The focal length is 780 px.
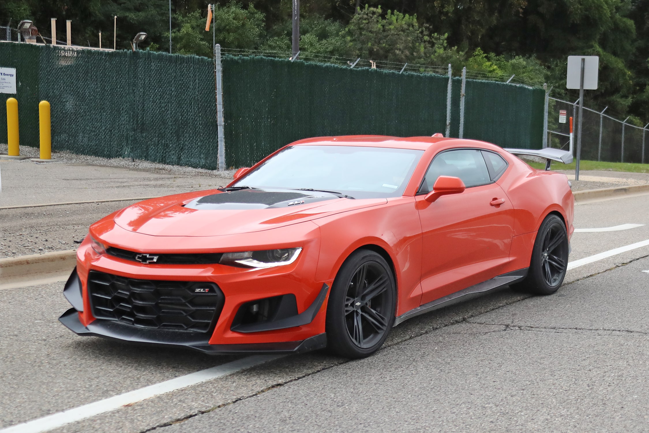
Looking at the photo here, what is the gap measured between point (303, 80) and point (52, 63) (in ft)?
19.3

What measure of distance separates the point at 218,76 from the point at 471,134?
9722 mm

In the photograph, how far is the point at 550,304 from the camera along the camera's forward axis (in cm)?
634

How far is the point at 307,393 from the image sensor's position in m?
4.10

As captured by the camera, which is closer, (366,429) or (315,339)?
(366,429)

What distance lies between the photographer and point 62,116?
18.1 metres

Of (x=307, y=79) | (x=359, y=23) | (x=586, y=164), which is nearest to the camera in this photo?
(x=307, y=79)

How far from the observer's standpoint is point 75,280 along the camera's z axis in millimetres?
4867

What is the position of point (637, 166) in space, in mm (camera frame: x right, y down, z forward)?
(10668, -1687, 26688)

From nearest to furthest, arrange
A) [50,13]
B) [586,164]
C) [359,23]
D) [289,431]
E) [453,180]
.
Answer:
[289,431] < [453,180] < [586,164] < [359,23] < [50,13]

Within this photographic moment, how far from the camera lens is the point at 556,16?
4884 cm

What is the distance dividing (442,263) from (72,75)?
14.4 m

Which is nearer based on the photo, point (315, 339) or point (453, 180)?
point (315, 339)

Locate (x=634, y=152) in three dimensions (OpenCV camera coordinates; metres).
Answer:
(15.97, -3.31, 40.31)

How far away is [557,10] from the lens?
158 feet

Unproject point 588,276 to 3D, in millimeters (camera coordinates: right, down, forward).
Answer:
(2528, 578, 7484)

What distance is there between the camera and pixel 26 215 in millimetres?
9391

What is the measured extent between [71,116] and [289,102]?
5.20 metres

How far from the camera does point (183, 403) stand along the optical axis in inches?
153

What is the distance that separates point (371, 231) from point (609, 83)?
153ft

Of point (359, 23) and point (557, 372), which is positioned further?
point (359, 23)

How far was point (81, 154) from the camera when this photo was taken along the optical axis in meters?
17.9

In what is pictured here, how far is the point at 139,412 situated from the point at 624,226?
29.7 ft
